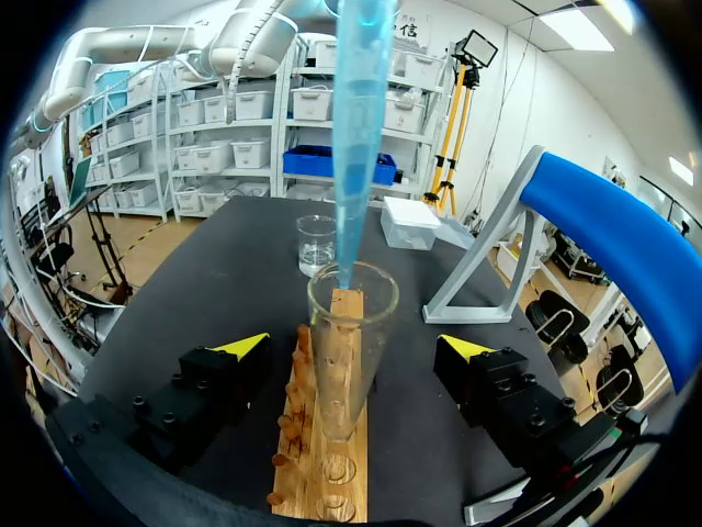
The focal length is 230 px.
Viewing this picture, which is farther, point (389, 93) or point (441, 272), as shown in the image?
point (389, 93)

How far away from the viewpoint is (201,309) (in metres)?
0.273

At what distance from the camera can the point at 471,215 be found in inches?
91.25

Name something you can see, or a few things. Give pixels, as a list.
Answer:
- test tube (352, 331)

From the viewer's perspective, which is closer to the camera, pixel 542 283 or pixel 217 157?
pixel 217 157

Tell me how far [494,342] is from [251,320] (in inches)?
13.84

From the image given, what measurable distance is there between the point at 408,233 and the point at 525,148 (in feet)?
8.602

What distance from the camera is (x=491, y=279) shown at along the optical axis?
0.428 meters

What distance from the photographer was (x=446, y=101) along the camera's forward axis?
1279 mm

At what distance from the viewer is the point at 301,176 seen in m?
1.644

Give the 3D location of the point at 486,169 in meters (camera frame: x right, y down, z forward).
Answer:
(1.395, -0.929, 2.061)

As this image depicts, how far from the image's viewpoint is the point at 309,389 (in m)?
0.194

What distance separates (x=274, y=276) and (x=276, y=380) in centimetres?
18.1

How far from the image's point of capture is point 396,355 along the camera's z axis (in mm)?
265

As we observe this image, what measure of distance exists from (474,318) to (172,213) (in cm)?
287.9

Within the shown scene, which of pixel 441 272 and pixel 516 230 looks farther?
pixel 516 230

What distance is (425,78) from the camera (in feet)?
4.084

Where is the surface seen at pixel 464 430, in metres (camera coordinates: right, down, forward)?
(0.119, 0.190, 0.178)
